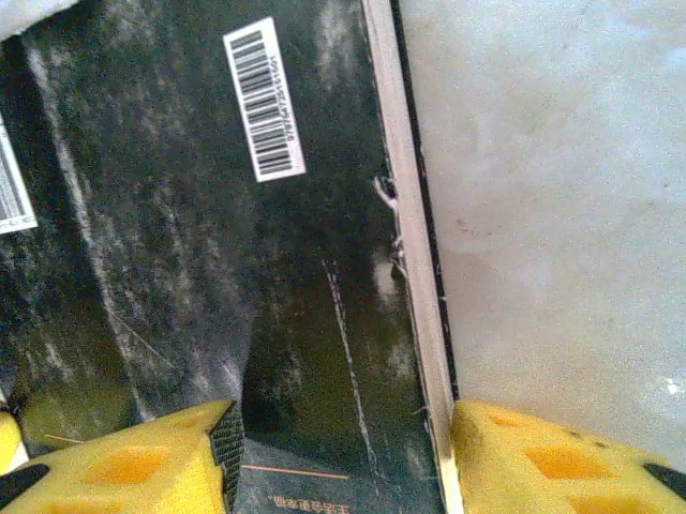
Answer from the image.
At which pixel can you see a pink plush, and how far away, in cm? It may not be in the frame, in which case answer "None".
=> None
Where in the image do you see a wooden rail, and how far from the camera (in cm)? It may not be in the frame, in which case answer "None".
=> None
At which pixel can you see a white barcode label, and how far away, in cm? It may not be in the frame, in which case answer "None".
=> column 264, row 102, 8.6cm
